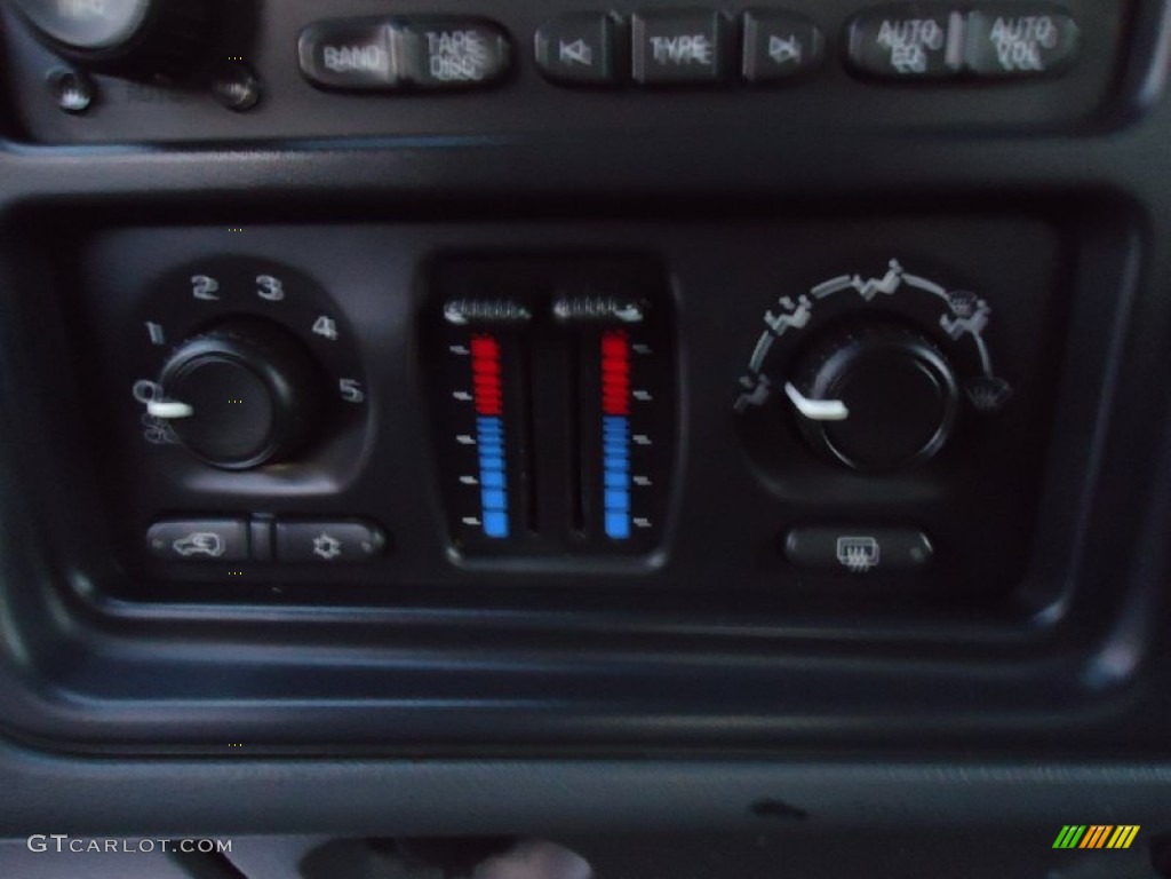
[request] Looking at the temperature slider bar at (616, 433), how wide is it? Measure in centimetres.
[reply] 0.5 centimeters
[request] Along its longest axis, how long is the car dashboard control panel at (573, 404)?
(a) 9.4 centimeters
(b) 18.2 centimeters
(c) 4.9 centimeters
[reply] b
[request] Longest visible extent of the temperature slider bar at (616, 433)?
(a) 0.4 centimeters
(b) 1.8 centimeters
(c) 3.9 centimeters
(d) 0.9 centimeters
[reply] c
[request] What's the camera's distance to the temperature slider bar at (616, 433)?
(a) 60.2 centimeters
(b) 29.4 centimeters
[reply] b
